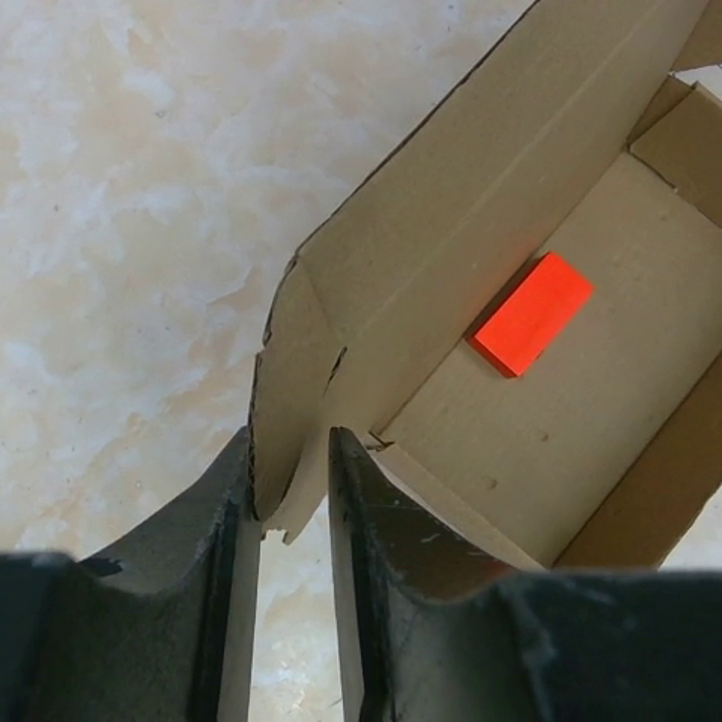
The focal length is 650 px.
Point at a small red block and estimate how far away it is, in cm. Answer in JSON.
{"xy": [543, 304], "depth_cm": 26.6}
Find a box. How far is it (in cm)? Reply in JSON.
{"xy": [582, 488], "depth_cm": 26.8}
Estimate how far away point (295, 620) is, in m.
0.25
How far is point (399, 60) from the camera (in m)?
0.31
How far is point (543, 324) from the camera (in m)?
0.27
